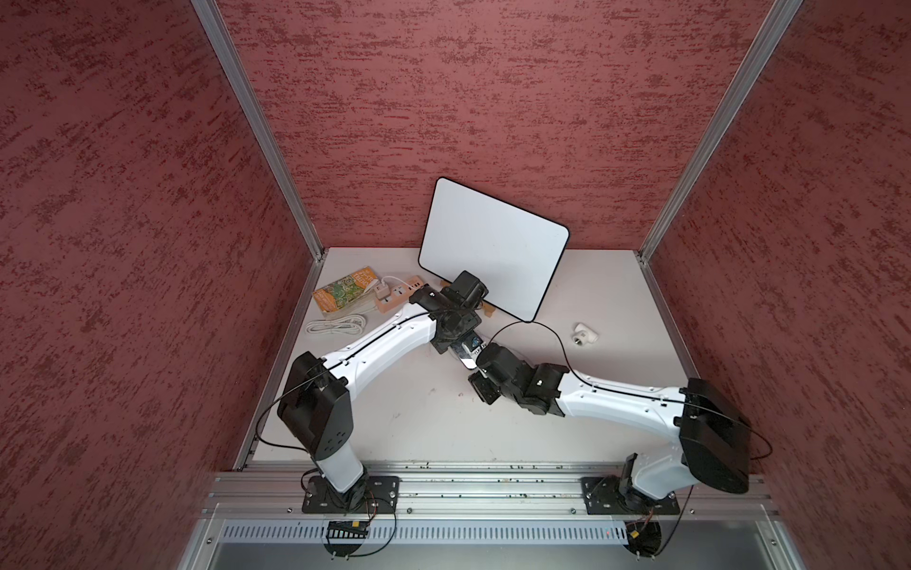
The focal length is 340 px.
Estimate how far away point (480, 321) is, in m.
0.79
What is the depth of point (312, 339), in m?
1.00
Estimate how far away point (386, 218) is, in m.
1.16
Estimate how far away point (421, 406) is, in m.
0.88
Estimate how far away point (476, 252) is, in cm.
94.5
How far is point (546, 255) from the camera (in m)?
0.88
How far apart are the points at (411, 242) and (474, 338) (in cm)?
63.4
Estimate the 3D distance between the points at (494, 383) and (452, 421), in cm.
28.1
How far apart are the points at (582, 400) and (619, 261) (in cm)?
83.9
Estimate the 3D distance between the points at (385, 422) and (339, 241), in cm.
67.8
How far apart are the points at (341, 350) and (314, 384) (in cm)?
6.8
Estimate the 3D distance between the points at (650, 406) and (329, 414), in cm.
42.7
